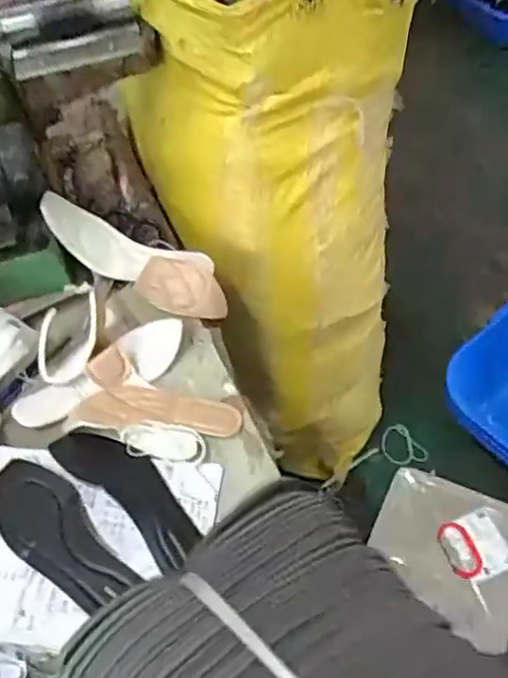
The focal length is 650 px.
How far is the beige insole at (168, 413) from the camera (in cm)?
77.2
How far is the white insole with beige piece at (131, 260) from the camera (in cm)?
87.7
